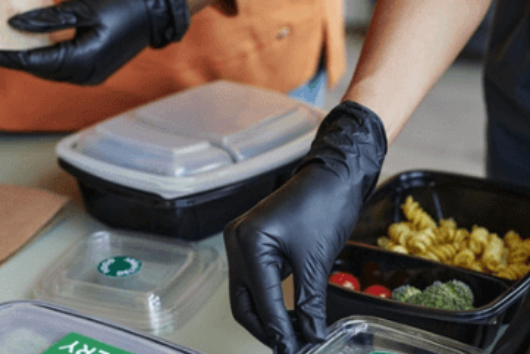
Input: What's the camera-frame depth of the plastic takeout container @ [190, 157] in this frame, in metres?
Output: 1.22 metres
